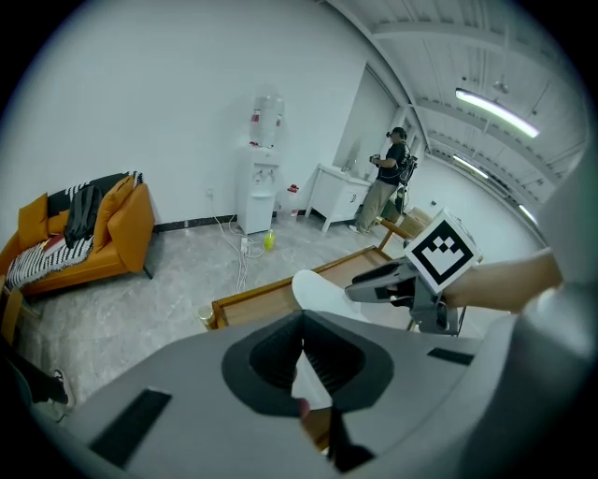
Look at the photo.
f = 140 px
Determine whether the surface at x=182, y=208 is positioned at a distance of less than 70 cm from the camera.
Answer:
No
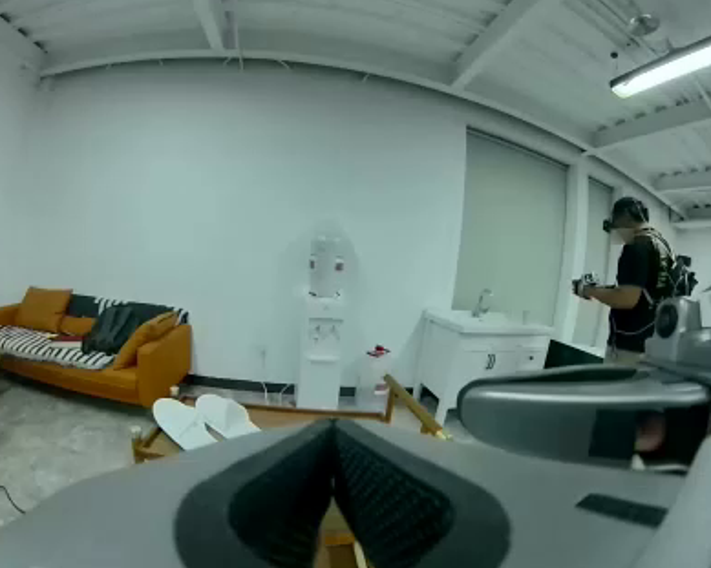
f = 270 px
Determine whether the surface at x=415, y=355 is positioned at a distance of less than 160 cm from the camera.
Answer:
No
